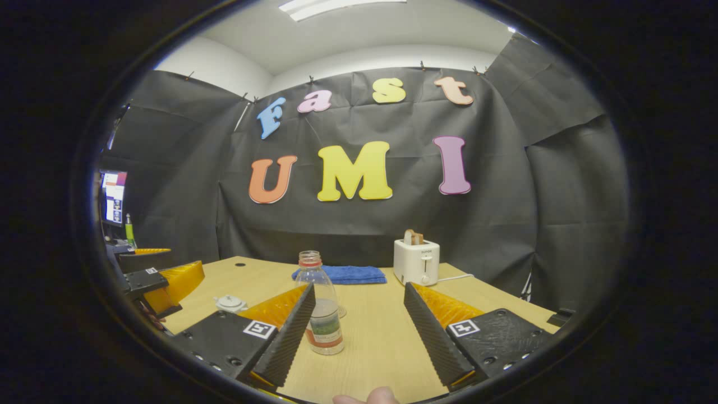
**How far away does the spot at pixel 281,144 sit from the point where this was shot?**
98.7 cm

**Is the bottle seen at 321,306 in excess of 10 cm from the lens?**
yes

**The teapot seen at 230,303 — depth?**
25.2 cm

**distance camera the spot at pixel 450,317**
7.9 cm

**Quick check: how far is the bottle seen at 321,306 from the teapot seen at 230,303?**
24.4 cm

**Looking at this photo, what's the depth of the spot at pixel 336,120?**
94.1 cm

**Next, the distance between the spot at pixel 281,144 and the spot at pixel 311,122.**
24.8 cm

